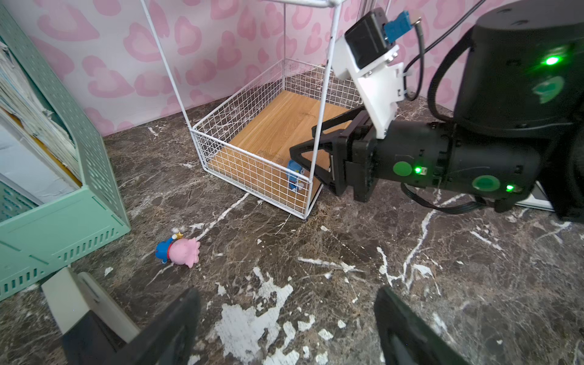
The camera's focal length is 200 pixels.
- In the left-right direction, how far is the pink toy near [183, 251] from the fingers? A rough figure will do.
- Left: 12 centimeters
- would 6 centimeters of forward travel leave the gripper short of the pink toy near [183, 251]
Answer yes or no.
- Yes
